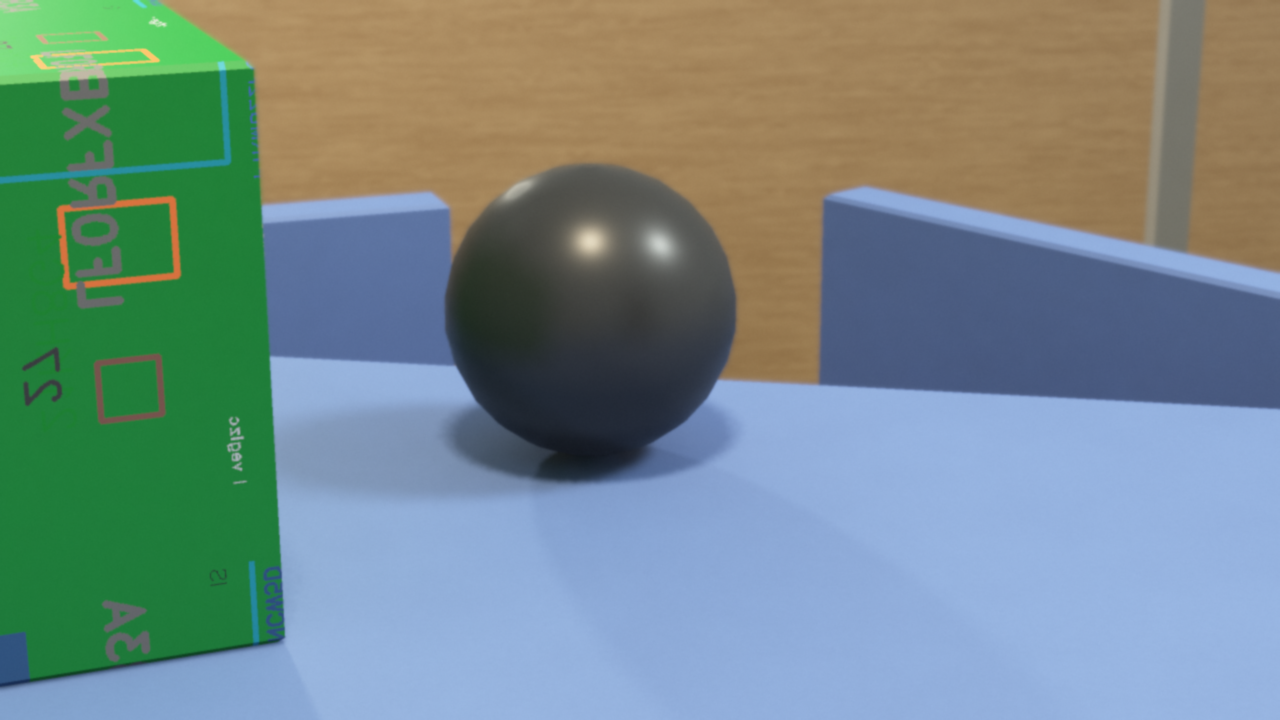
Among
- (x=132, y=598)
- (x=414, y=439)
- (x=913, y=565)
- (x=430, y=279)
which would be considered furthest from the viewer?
(x=430, y=279)

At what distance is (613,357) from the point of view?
0.300m

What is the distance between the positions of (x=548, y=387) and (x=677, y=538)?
0.095ft

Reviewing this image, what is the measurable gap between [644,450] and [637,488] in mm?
16

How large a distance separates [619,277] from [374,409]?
0.062m

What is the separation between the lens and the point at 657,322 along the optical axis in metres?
0.301

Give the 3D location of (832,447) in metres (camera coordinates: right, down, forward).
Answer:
(0.029, 0.013, 0.326)

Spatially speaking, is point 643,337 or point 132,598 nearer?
point 132,598

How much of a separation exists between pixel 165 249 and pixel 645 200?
85 mm

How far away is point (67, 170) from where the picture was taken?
23.4 centimetres

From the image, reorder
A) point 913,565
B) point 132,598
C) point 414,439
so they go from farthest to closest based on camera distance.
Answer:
point 414,439 > point 913,565 > point 132,598

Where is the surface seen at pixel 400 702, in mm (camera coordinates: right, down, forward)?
(-27, 38, 244)

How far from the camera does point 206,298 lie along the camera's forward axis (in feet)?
0.800

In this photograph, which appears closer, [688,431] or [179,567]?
[179,567]

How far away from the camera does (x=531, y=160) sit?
433.3cm

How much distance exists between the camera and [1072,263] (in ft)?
1.453

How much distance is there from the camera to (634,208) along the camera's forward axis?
1.000 feet

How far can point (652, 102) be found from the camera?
170.64 inches

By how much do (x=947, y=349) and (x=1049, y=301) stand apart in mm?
31

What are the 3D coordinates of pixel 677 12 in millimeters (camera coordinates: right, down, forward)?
(74, -683, 4289)

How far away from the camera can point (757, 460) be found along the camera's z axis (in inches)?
12.62

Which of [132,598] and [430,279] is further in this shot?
[430,279]
